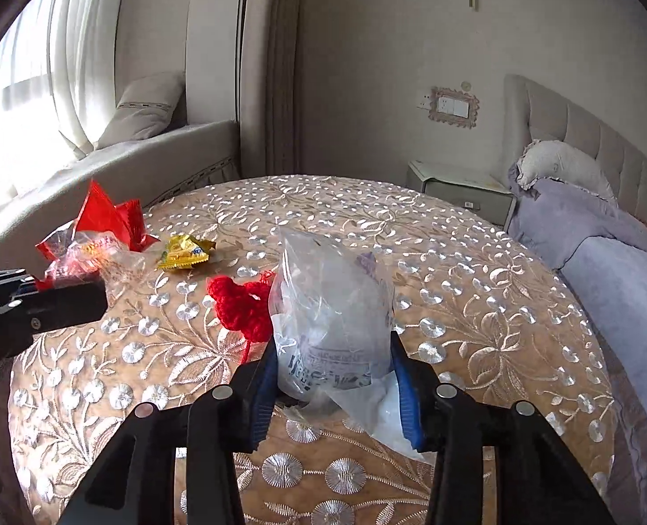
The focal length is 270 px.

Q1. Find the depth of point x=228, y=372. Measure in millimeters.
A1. 191

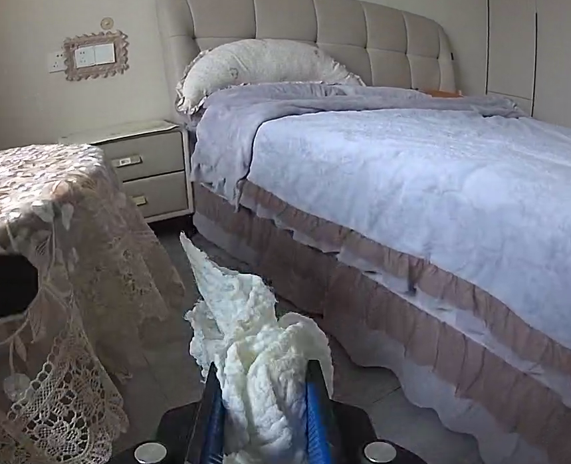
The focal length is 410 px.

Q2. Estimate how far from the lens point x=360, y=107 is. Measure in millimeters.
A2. 1338

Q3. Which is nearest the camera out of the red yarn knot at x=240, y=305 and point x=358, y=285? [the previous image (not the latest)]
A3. point x=358, y=285

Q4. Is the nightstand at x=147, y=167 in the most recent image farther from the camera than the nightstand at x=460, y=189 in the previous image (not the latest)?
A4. yes

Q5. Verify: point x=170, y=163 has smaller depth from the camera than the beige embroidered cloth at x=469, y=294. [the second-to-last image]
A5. no

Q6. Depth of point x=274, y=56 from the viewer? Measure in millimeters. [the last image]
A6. 1590

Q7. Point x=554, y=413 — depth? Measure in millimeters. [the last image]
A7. 460

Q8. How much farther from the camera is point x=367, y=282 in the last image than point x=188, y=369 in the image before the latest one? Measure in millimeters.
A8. 629

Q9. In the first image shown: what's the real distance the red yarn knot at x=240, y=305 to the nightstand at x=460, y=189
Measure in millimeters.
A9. 1114

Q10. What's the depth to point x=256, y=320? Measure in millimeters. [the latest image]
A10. 120

